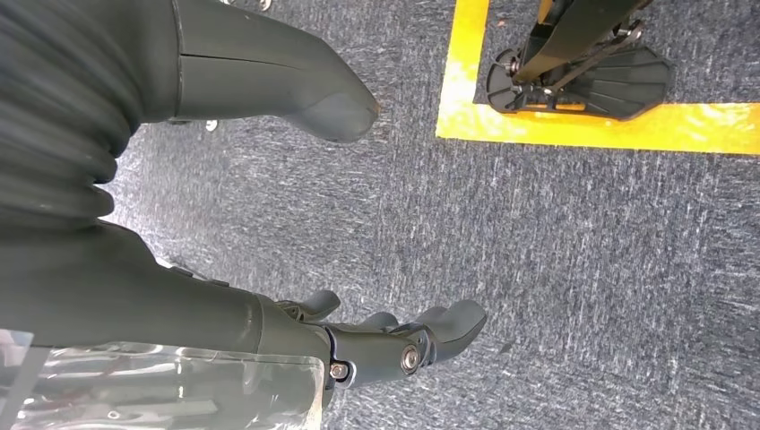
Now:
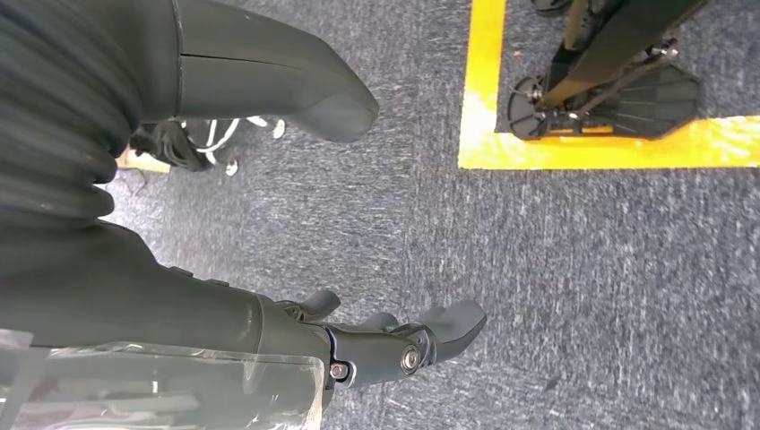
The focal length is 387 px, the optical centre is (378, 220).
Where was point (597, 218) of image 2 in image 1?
[562, 193]
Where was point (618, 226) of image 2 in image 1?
[581, 202]
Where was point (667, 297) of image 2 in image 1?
[617, 272]
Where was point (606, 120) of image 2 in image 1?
[579, 98]
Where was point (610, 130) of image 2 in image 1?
[582, 108]
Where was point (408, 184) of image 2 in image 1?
[386, 149]
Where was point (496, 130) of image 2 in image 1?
[475, 101]
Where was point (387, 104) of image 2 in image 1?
[370, 67]
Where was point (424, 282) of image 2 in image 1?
[395, 247]
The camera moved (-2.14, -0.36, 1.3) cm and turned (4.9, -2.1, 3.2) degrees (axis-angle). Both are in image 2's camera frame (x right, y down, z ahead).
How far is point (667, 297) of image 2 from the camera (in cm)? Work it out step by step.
Same point in image 1: (617, 272)
Lens distortion: small
Without the rotation = (617, 272) rotated by (-4.9, 2.1, -3.2) degrees = (644, 293)
Parallax in x = 644 - 667 = -23 px
Pixels from centre = 644 - 378 = 266 px
Depth = (focal length * move right - pixels from centre * move ahead) / parallax = (387 * (-2.14) - 266 * 1.3) / (-23) = (-828.18 - 345.8) / (-23) = -1173.98 / (-23) = 51.0 cm
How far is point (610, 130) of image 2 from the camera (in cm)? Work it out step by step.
Same point in image 1: (582, 108)
Lens distortion: small
Without the rotation = (582, 108) rotated by (-4.9, 2.1, -3.2) degrees = (590, 130)
Parallax in x = 590 - 610 = -20 px
Pixels from centre = 590 - 378 = 212 px
Depth = (focal length * move right - pixels from centre * move ahead) / parallax = (387 * (-2.14) - 212 * 1.3) / (-20) = (-828.18 - 275.6) / (-20) = -1103.78 / (-20) = 55.2 cm
